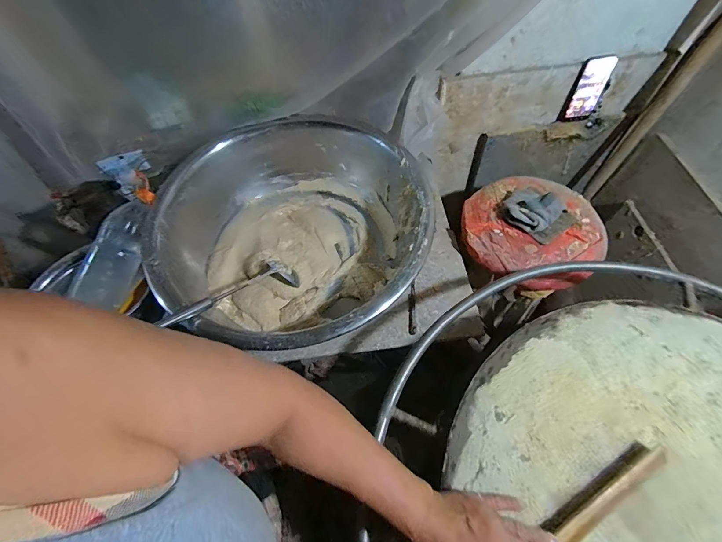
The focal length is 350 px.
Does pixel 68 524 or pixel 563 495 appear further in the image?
pixel 563 495

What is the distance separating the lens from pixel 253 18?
30.44 inches

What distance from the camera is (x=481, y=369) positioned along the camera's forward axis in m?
0.514

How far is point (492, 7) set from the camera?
0.685 m

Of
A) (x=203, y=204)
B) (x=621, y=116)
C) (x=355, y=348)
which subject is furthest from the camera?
(x=621, y=116)

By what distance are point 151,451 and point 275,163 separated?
2.814 ft

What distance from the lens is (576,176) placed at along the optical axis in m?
1.121

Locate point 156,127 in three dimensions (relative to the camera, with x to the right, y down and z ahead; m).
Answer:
(-0.537, -0.376, 0.910)

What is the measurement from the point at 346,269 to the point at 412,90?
0.447 m

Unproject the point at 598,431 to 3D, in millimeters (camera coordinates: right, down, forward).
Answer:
(320, 216, 468)

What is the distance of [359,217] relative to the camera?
0.945 meters

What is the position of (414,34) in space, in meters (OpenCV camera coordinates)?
(0.114, -0.500, 0.731)

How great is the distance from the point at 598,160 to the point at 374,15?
807 mm

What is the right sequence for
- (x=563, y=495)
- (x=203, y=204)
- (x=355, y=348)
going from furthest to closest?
1. (x=203, y=204)
2. (x=355, y=348)
3. (x=563, y=495)

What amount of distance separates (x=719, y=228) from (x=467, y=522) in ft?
3.139

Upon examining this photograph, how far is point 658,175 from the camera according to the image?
3.143 ft

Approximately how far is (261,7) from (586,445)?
0.996m

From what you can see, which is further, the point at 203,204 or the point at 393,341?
the point at 203,204

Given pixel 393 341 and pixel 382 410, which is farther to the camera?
pixel 393 341

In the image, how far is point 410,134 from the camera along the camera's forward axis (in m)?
0.868

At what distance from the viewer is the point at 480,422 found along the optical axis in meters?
0.479

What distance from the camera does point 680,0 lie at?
0.770 meters

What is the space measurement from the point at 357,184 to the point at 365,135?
0.132 metres
